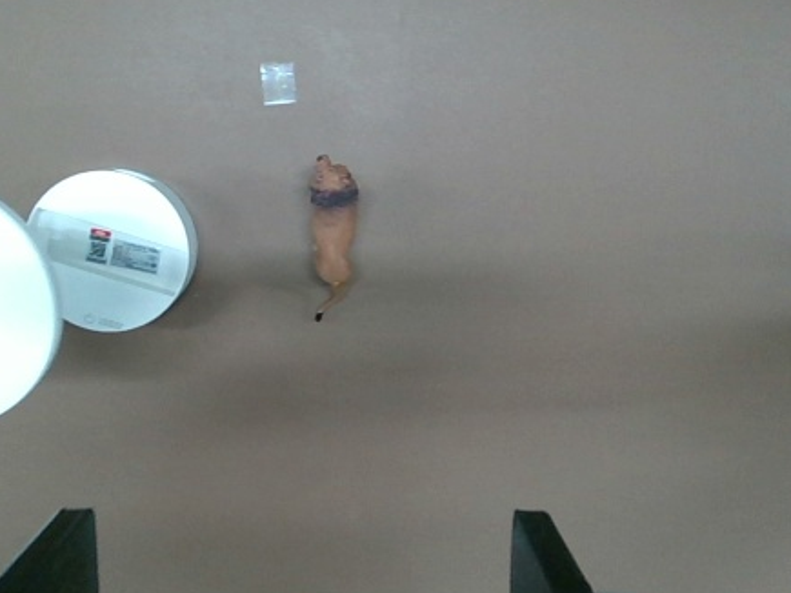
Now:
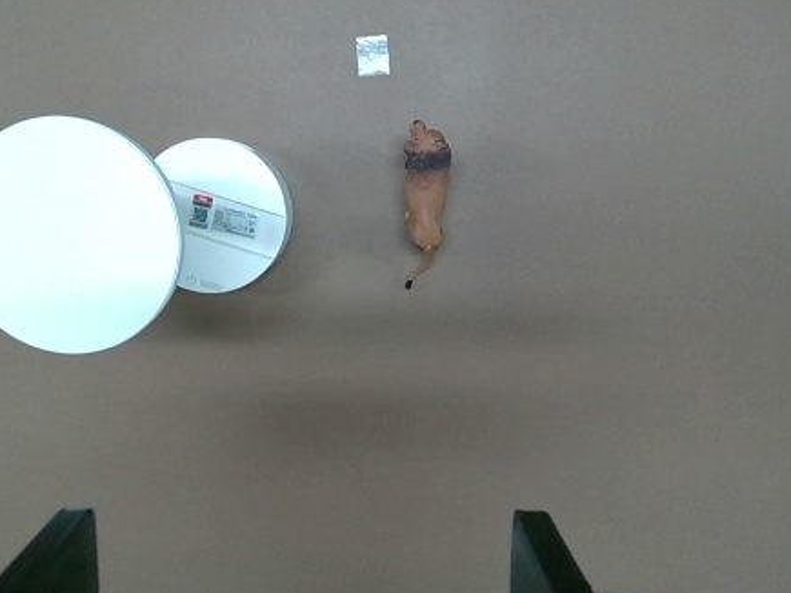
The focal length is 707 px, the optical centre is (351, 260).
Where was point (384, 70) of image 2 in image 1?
[291, 98]
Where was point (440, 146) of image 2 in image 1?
[346, 183]
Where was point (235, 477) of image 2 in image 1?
[143, 515]
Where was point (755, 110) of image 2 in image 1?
[658, 141]
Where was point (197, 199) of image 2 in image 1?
[94, 233]
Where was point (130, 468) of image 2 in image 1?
[30, 510]
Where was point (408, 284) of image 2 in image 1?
[318, 317]
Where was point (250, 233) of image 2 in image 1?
[151, 268]
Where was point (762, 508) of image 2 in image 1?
[664, 524]
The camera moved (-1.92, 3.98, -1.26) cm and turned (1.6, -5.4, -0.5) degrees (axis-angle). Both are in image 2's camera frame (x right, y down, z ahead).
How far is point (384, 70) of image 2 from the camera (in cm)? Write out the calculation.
Same point in image 1: (291, 98)
Lens distortion: small
With the camera's turn undone = (291, 98) rotated by (-1.6, 5.4, 0.5) degrees = (359, 119)
Parallax in y = 119 - 70 = 49 px
Pixels from centre = 119 - 260 = -141 px
Depth = (focal length * move down - pixels from centre * move ahead) / parallax = (707 * 3.98 - (-141) * (-1.26)) / 49 = (2813.86 - 177.66) / 49 = 2636.2 / 49 = 53.8 cm
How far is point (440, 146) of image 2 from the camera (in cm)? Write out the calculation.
Same point in image 1: (346, 183)
Lens distortion: small
With the camera's turn undone = (346, 183) rotated by (-1.6, 5.4, 0.5) degrees = (413, 203)
Parallax in y = 203 - 146 = 57 px
Pixels from centre = 203 - 260 = -57 px
Depth = (focal length * move down - pixels from centre * move ahead) / parallax = (707 * 3.98 - (-57) * (-1.26)) / 57 = (2813.86 - 71.82) / 57 = 2742.04 / 57 = 48.1 cm
